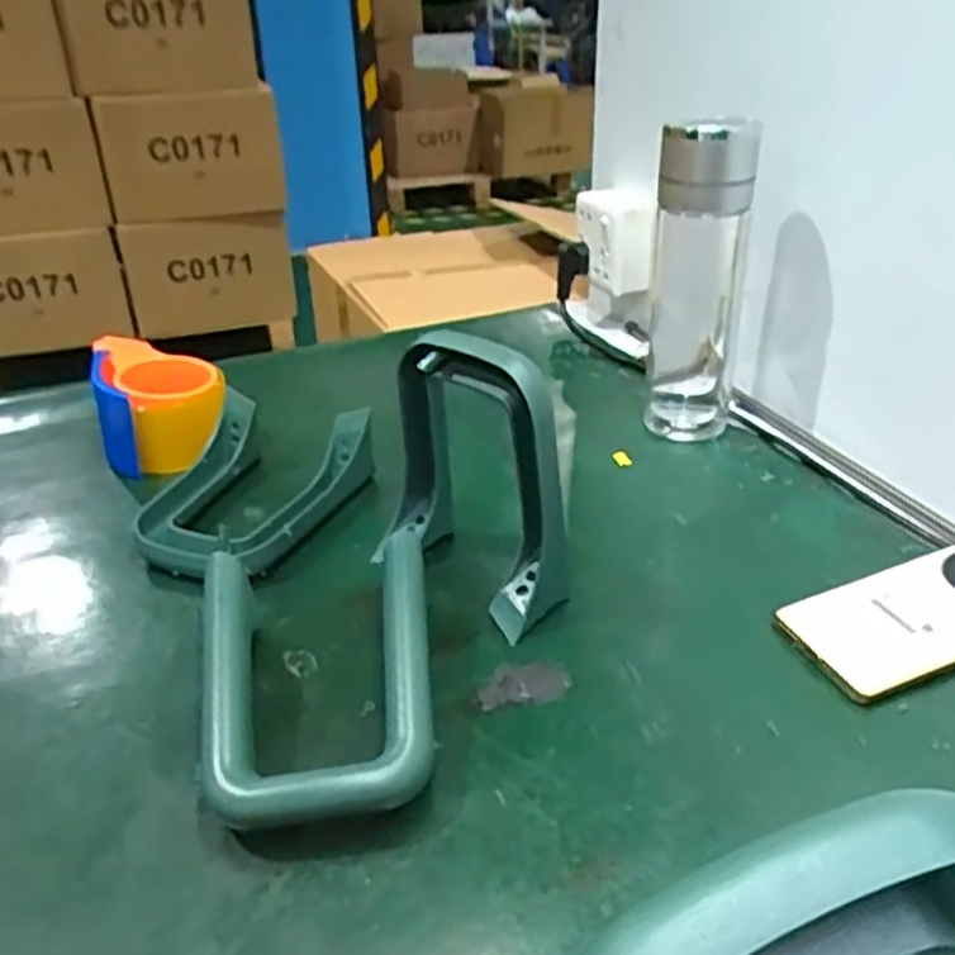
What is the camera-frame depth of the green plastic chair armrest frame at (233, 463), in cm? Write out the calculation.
Opposite edges: (142, 554), (369, 409)
Physical size parallel to the image plane: about 19.5 cm
Apparent size = sqrt((369 - 142)^2 + (554 - 409)^2) = 269 px
Focal length: about 840 px
Depth = focal length * physical size / apparent size = 840 * 19.5 / 269 = 60.9 cm
